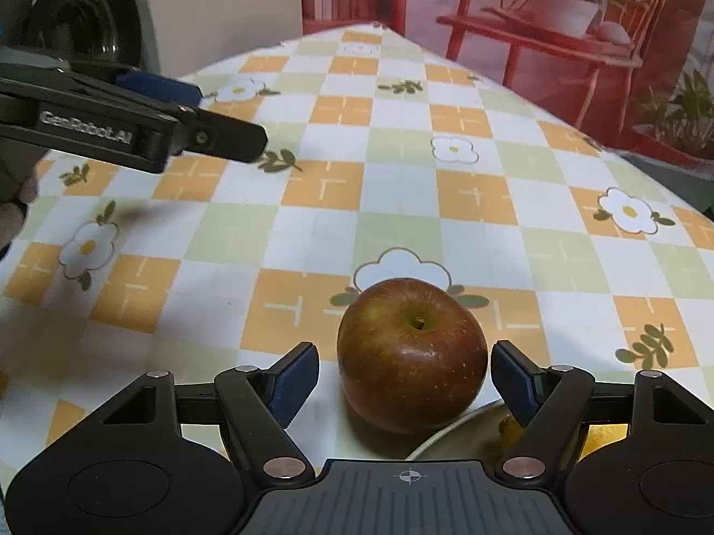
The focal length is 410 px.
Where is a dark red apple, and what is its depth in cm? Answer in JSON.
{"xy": [410, 348], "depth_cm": 14.7}
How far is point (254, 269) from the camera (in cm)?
23.4
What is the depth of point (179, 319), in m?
0.205
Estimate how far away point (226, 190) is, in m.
0.279
